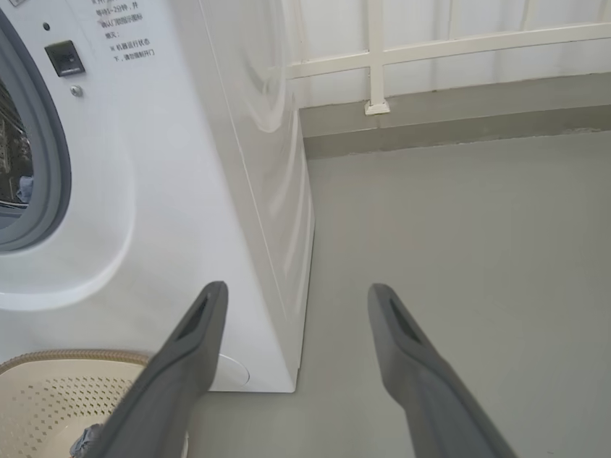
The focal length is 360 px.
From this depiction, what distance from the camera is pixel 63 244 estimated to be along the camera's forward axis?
0.350 m

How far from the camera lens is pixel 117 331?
414 millimetres

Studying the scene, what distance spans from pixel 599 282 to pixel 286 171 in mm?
515

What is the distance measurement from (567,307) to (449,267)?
17.6 centimetres

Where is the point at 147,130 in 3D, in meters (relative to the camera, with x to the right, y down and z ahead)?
(-0.112, -0.070, 0.244)

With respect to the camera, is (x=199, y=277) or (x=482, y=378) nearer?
(x=199, y=277)

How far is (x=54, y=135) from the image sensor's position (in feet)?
0.893

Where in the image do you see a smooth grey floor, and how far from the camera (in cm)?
(519,221), 69.0 cm

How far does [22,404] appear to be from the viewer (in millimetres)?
469

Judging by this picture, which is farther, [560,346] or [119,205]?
[560,346]

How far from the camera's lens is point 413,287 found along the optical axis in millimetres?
611

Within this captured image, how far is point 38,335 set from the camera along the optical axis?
1.428 feet

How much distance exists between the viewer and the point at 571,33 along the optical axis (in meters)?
0.852

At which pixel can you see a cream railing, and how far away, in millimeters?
[475,39], 866 millimeters

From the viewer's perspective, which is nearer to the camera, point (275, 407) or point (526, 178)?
point (275, 407)

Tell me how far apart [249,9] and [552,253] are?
1.994 feet

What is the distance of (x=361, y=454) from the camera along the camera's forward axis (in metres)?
0.428

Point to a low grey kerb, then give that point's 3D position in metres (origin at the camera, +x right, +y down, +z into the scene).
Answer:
(511, 109), at (0.512, -0.297, 0.898)

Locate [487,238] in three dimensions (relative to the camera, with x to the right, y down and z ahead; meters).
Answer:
(0.336, 0.017, 0.668)

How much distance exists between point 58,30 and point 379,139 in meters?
0.813
